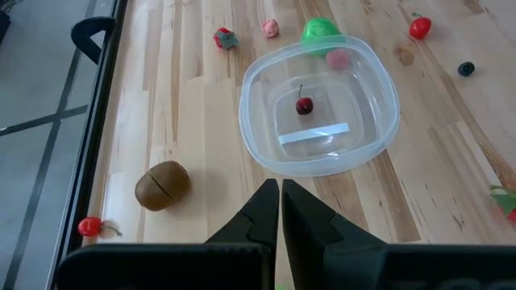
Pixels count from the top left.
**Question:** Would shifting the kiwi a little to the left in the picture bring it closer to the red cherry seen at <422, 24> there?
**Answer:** no

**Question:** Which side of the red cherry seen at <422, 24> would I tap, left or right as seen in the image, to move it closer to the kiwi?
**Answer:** right

